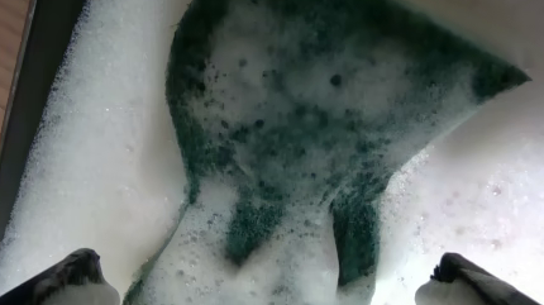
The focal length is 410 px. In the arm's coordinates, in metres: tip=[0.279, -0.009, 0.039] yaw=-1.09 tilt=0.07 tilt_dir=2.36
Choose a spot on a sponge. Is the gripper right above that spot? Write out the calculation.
Sponge: pixel (314, 117)
Spot straight below the gripper: (271, 198)
Gap right in the image ≈ 0.011 m
Gap up in the image ≈ 0.027 m
Image right, in the arm's axes = (cos(yaw), sin(yaw)) = (cos(-1.09), sin(-1.09)) = (0.462, -0.887)
Image up, in the arm's axes = (-sin(yaw), cos(yaw)) = (0.887, 0.462)
Move = gap right × image right + gap up × image up = 0.011 × (0.462, -0.887) + 0.027 × (0.887, 0.462) = (0.029, 0.003) m
Goal = tip + move = (0.279, -0.009) + (0.029, 0.003) = (0.308, -0.006) m
Distance to move = √(0.029² + 0.003²) = 0.029 m
Lined up (within 0.02 m)? 0.029 ≥ 0.02, so no
